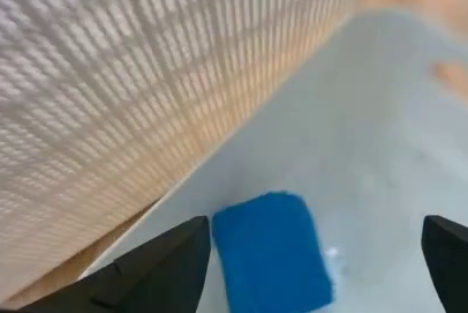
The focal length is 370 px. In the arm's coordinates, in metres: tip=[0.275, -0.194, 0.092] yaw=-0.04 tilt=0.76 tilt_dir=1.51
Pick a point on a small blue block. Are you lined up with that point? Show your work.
Small blue block: at (272, 261)
Going straight down, the gripper lands at: (306, 262)
Error right in the image ≈ -0.015 m
Error up in the image ≈ 0.000 m
Image right, in the arm's axes = (cos(yaw), sin(yaw)) = (cos(-0.04), sin(-0.04)) = (0.999, -0.040)
Image up, in the arm's axes = (-sin(yaw), cos(yaw)) = (0.040, 0.999)
Move = error right × image right + error up × image up = -0.015 × (0.999, -0.040) + 0.000 × (0.040, 0.999) = (-0.015, 0.001) m
New position = tip + move = (0.275, -0.194) + (-0.015, 0.001) = (0.260, -0.193) m
Length of the move = √((-0.015)² + 0.001²) = 0.015 m
Lined up (within 0.02 m)? 0.015 < 0.02, so yes
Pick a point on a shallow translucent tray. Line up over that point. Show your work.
Shallow translucent tray: at (466, 185)
Going straight down, the gripper lands at: (306, 262)
Error right in the image ≈ 0.102 m
Error up in the image ≈ 0.053 m
Image right, in the arm's axes = (cos(yaw), sin(yaw)) = (cos(-0.04), sin(-0.04)) = (0.999, -0.040)
Image up, in the arm's axes = (-sin(yaw), cos(yaw)) = (0.040, 0.999)
Move = error right × image right + error up × image up = 0.102 × (0.999, -0.040) + 0.053 × (0.040, 0.999) = (0.104, 0.049) m
New position = tip + move = (0.275, -0.194) + (0.104, 0.049) = (0.379, -0.145) m
Length of the move = √(0.104² + 0.049²) = 0.115 m
Lined up before the move (within 0.02 m)? 0.115 ≥ 0.02, so no
